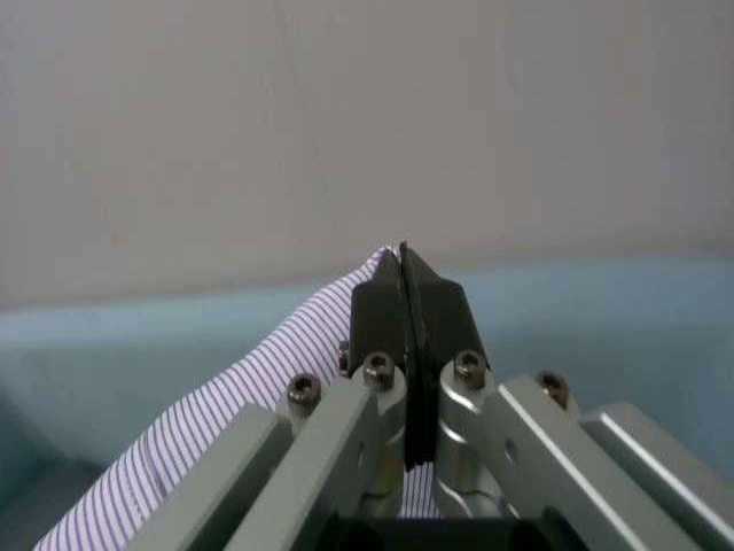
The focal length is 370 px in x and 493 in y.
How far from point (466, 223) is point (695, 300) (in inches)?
12.32

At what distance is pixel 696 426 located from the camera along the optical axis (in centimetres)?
49.0

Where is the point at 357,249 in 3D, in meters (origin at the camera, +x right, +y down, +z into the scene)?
(-0.012, -0.040, 0.708)

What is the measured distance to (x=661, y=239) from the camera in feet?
1.787

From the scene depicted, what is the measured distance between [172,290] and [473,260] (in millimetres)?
658

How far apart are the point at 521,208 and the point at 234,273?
577 millimetres

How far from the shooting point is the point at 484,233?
63.8cm

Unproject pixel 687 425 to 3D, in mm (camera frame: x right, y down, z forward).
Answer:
(442, 150, 503)

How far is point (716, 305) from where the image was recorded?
0.461 meters

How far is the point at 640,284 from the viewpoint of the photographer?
50.2 cm

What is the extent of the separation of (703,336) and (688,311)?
0.091ft

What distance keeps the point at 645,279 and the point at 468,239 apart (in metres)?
0.251

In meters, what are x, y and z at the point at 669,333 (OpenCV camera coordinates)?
(0.415, 0.056, 0.500)

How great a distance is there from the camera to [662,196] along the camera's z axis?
0.537m

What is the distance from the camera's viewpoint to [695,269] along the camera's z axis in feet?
1.570

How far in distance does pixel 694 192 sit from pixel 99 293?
121.2cm

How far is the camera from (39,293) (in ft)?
3.344

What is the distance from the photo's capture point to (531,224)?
1.984 ft
